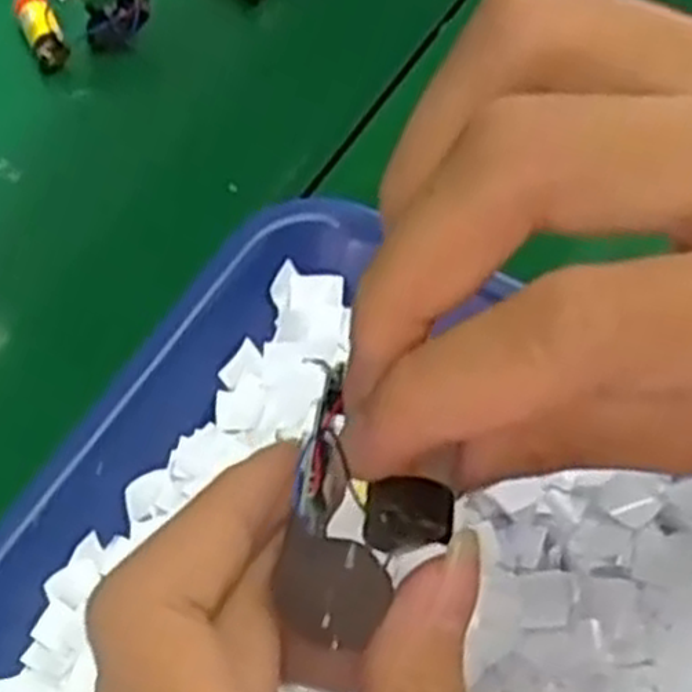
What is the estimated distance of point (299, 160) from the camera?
20.19 inches

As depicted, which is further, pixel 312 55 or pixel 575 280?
pixel 312 55

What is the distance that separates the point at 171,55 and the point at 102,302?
13.8 centimetres

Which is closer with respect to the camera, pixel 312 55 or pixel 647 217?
pixel 647 217

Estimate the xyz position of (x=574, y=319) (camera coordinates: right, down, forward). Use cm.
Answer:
(3.1, -0.3, 14.4)

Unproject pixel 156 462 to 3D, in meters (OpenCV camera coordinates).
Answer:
(-0.068, 0.041, 0.348)

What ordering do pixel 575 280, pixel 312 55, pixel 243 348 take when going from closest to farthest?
pixel 575 280, pixel 243 348, pixel 312 55

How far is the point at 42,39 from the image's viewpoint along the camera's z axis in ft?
1.50

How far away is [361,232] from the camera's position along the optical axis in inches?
15.36

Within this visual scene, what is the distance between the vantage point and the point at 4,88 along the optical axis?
19.74 inches

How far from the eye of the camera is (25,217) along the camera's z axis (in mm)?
532

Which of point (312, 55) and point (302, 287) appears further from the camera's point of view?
point (312, 55)

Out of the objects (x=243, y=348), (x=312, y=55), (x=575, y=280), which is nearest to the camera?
(x=575, y=280)

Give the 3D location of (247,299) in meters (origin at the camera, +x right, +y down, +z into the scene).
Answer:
(-0.038, -0.017, 0.379)

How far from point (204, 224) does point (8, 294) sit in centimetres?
11.9

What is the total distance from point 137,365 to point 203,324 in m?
0.03

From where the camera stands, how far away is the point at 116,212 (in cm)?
53.1

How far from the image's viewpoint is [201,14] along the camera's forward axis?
0.50 m

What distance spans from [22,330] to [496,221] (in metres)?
0.45

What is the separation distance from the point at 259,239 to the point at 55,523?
130 mm

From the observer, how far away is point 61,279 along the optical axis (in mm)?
549

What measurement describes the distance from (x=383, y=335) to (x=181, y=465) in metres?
0.21

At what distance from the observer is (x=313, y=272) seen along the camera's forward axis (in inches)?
15.38
